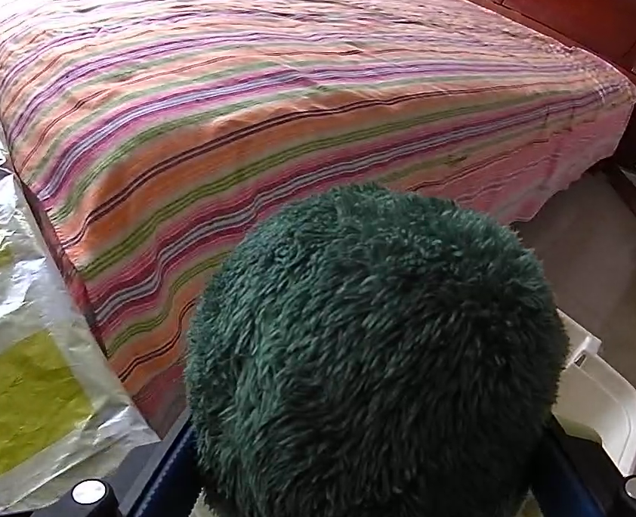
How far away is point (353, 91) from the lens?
0.481 meters

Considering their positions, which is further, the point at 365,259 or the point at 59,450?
the point at 59,450

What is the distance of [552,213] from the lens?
144.5cm

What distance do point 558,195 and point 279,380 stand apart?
177.1cm

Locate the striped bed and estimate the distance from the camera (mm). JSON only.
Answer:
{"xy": [304, 94], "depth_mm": 439}

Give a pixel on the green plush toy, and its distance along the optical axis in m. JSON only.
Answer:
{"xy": [372, 404], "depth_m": 0.074}

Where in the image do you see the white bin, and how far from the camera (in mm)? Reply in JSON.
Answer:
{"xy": [614, 419], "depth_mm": 220}

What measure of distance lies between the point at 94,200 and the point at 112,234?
30 millimetres

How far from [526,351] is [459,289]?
1.9 centimetres

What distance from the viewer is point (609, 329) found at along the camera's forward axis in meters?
1.056

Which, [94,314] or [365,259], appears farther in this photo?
[94,314]

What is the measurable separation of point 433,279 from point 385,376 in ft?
0.063

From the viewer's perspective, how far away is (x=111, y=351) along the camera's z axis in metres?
0.309

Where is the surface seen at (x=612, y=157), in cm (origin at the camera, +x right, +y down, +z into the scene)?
(134.0, -48.2, 179.3)

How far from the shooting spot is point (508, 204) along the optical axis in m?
0.941

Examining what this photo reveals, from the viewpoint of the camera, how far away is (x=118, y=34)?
50.5 centimetres

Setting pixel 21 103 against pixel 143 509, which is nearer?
pixel 143 509

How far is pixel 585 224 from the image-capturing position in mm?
1457

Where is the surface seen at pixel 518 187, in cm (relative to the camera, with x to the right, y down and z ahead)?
(42.8, -15.7, 92.5)

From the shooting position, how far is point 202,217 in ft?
1.160
